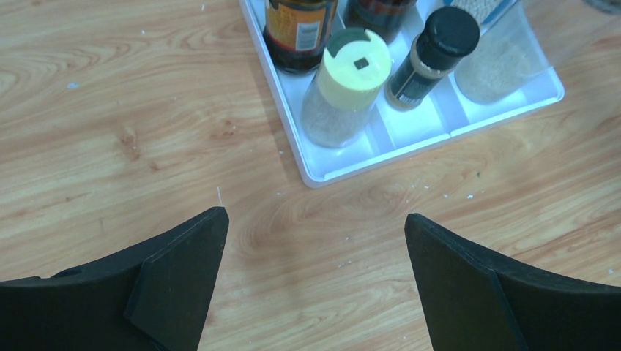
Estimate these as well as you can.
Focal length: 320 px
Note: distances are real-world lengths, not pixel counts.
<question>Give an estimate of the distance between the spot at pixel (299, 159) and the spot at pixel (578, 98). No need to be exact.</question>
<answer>33 cm.</answer>
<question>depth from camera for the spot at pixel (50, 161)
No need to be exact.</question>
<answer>28 cm.</answer>
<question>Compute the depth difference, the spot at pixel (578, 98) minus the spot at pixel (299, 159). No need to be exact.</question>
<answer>8 cm.</answer>
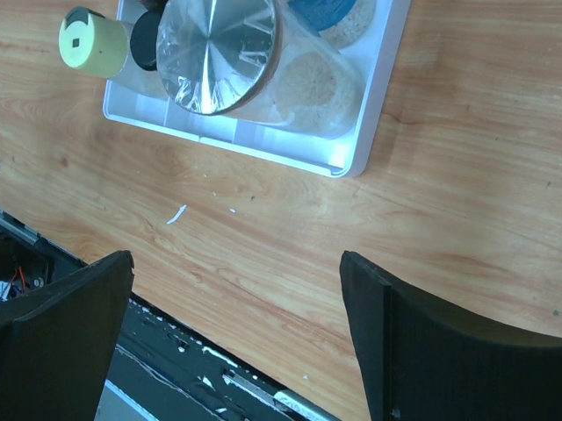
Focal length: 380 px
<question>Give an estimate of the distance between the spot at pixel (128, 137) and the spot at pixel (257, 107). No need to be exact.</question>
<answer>29 cm.</answer>
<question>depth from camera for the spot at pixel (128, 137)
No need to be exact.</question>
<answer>42 cm.</answer>
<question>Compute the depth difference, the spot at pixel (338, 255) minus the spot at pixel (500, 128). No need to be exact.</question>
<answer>6 cm.</answer>
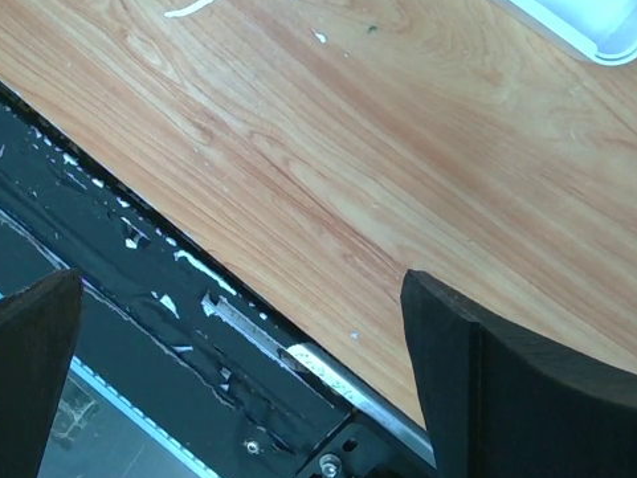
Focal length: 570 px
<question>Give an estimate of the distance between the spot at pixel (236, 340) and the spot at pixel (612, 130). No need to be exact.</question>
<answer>23 cm.</answer>
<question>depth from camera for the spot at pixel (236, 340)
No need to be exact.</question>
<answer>35 cm.</answer>
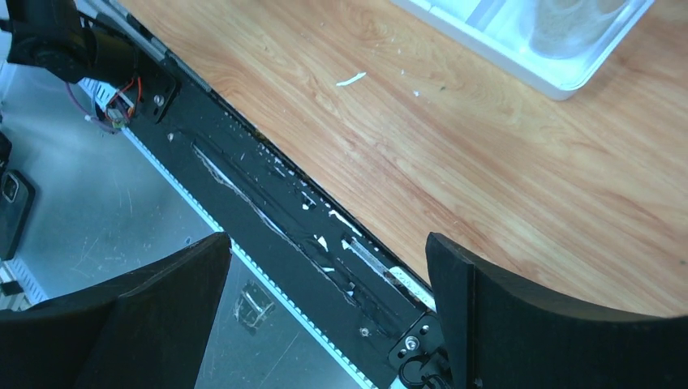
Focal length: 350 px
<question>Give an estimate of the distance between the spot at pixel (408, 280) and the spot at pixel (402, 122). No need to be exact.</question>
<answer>16 cm.</answer>
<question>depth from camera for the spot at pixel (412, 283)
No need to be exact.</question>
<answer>35 cm.</answer>
